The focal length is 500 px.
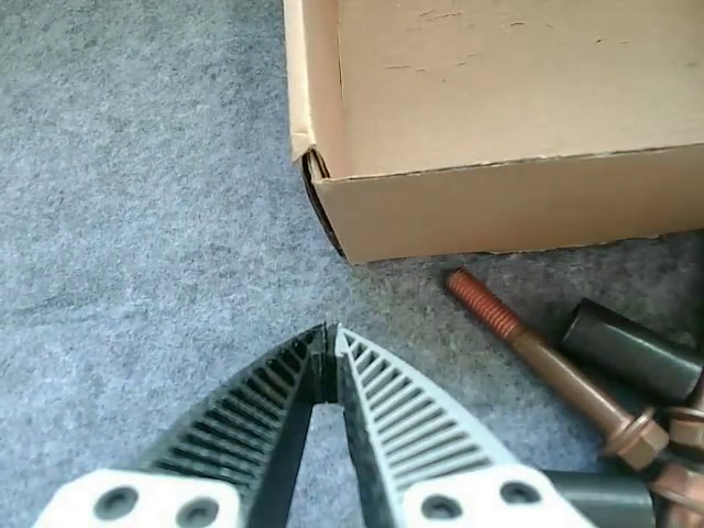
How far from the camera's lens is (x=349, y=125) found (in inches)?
7.02

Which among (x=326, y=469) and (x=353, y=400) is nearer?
(x=353, y=400)

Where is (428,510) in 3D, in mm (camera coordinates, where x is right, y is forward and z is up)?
(12, 72, -37)

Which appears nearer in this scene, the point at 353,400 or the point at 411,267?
the point at 353,400

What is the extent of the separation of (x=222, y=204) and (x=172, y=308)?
4.1 centimetres

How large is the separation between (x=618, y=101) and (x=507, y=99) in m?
0.036

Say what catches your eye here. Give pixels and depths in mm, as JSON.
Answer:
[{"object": "bolt", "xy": [550, 369], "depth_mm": 139}]

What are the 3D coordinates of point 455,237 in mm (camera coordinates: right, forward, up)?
(32, 142, 6)

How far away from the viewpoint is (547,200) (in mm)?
123

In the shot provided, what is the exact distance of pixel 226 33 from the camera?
0.210m

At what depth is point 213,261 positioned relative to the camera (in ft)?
0.564

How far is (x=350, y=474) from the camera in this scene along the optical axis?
0.472ft

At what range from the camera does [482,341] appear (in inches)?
6.00

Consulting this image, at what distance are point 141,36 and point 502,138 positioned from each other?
0.158 m

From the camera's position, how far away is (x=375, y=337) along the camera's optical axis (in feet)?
0.513

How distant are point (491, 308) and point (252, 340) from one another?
7.5 cm

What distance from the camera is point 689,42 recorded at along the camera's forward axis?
177 millimetres

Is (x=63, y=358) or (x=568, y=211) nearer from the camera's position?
(x=568, y=211)
